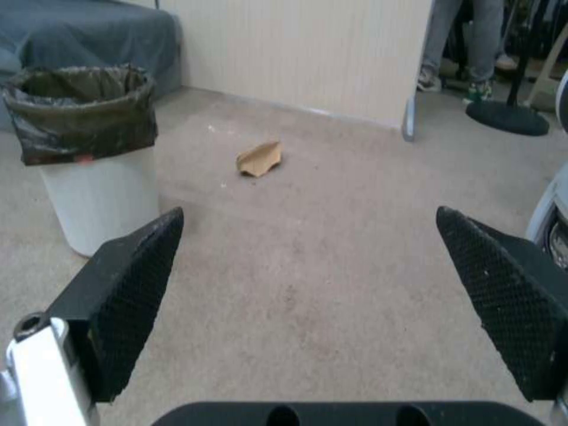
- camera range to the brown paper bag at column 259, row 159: 97.8 cm
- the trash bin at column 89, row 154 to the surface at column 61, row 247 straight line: 21.2 cm
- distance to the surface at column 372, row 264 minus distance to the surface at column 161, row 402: 25.2 cm
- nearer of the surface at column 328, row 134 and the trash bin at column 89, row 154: the trash bin at column 89, row 154
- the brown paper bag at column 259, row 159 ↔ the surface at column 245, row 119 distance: 40.0 cm
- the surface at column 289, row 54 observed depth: 144.0 cm
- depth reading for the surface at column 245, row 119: 131.9 cm
